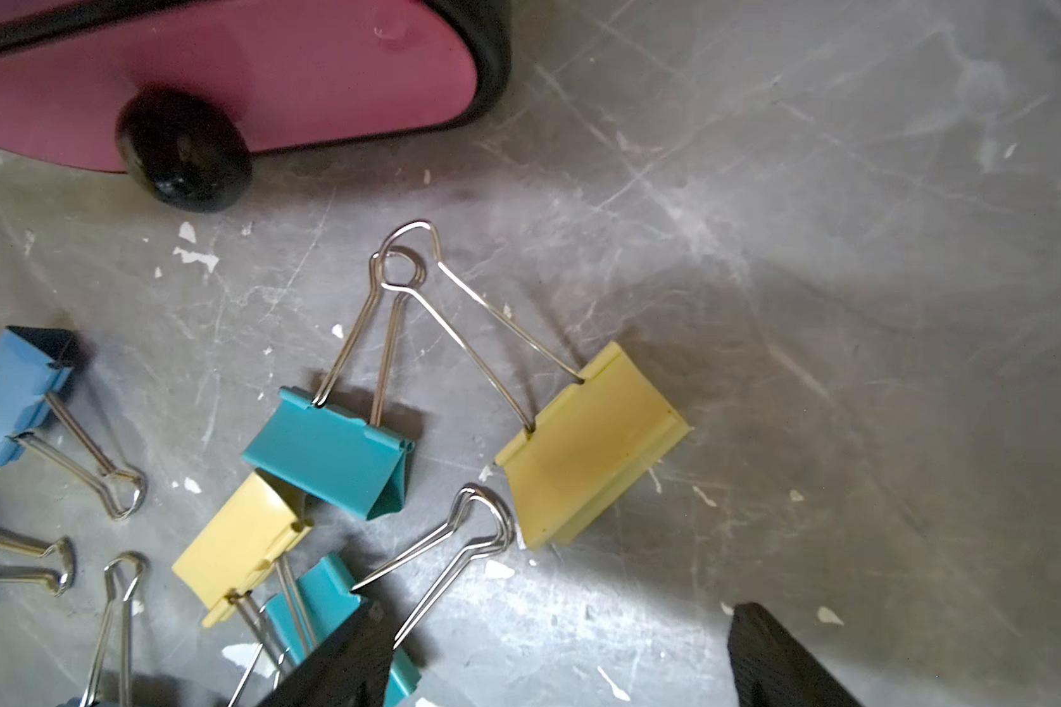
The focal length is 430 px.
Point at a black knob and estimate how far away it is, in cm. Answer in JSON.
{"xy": [183, 149], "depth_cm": 11.7}
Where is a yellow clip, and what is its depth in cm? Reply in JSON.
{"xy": [255, 528], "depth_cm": 14.4}
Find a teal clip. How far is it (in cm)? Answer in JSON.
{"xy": [331, 452], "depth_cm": 14.0}
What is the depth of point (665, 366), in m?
0.127
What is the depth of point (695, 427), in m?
0.125
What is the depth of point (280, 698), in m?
0.066
